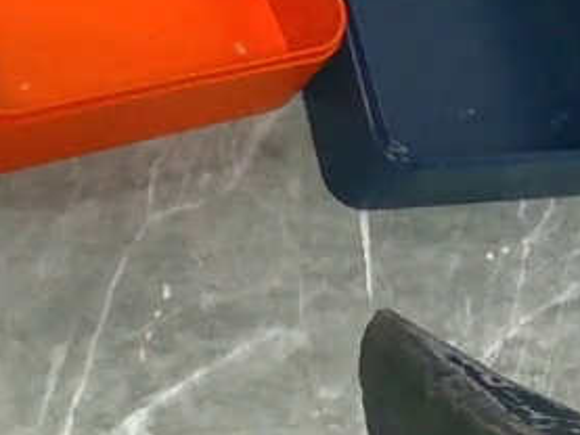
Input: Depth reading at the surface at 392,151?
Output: It's 405 mm away.
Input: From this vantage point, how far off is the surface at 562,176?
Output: I'd estimate 466 mm.
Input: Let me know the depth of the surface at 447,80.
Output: Roughly 503 mm.
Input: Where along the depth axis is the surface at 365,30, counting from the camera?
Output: Close to 493 mm.
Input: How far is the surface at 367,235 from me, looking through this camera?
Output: Close to 452 mm.
